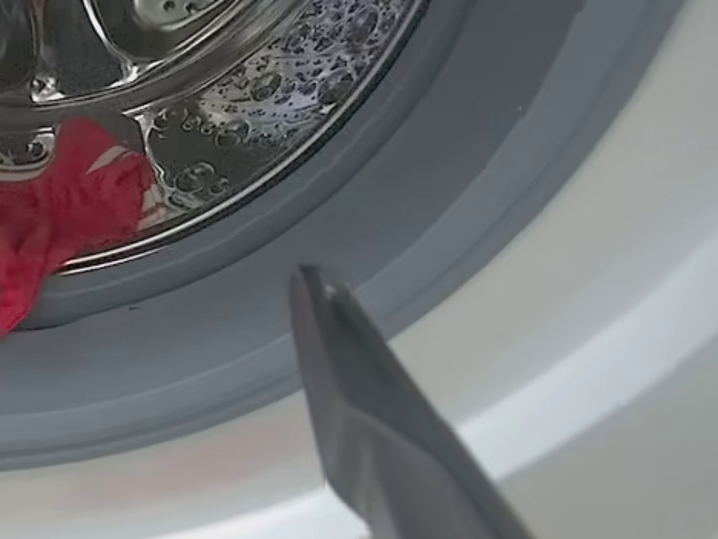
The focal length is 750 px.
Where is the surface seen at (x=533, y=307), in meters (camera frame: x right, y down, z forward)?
(0.047, 0.010, 0.237)

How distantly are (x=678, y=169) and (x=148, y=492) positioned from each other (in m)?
0.180

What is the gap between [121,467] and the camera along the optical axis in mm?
241

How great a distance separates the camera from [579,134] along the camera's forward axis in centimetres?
19.6

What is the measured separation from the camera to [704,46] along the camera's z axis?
186 mm

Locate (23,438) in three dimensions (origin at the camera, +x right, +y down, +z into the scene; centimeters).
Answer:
(-10.1, 5.4, 22.0)

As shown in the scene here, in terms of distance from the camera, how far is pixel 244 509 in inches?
10.36

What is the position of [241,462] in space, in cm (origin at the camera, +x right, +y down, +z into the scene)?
(-3.8, 6.4, 25.2)

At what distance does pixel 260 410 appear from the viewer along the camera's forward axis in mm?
246

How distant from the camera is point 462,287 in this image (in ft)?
0.749

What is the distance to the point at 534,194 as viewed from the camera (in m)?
0.208

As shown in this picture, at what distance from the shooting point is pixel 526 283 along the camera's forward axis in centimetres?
23.2

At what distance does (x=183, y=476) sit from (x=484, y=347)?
0.337 feet

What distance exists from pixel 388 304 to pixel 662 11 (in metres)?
0.098

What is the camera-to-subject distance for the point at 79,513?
0.242 meters
